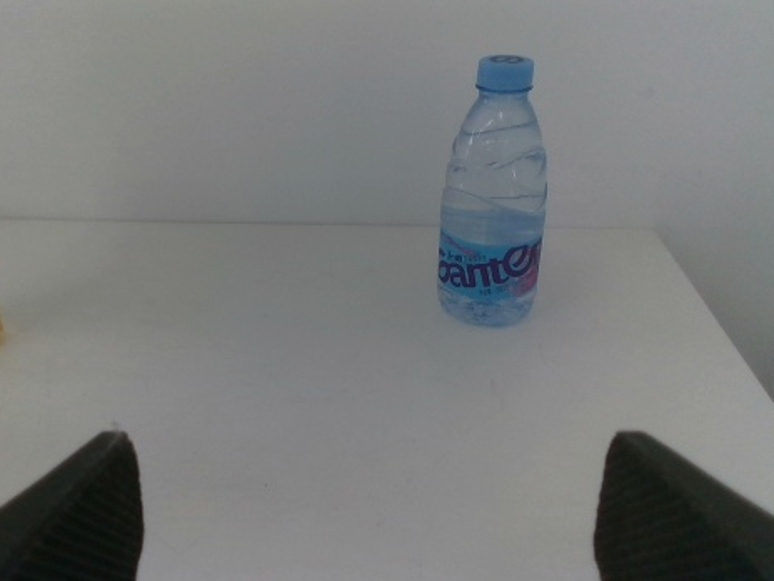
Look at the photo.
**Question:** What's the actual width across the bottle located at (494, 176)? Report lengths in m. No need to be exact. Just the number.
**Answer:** 0.06

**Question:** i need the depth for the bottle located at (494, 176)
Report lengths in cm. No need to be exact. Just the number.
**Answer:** 44

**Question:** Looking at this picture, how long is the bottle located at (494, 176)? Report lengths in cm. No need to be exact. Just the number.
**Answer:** 16

